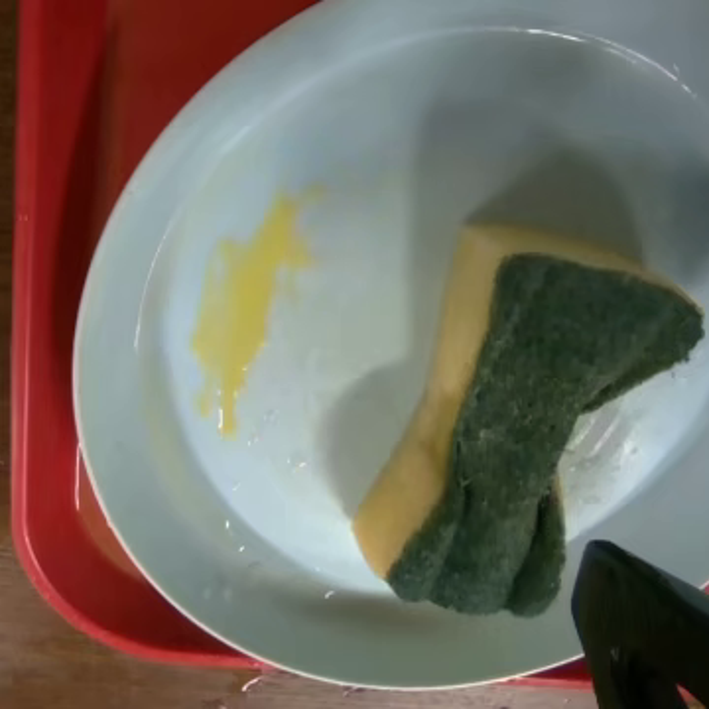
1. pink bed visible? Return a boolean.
false
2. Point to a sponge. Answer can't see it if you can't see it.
(520,434)
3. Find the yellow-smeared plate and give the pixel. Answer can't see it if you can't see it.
(284,453)
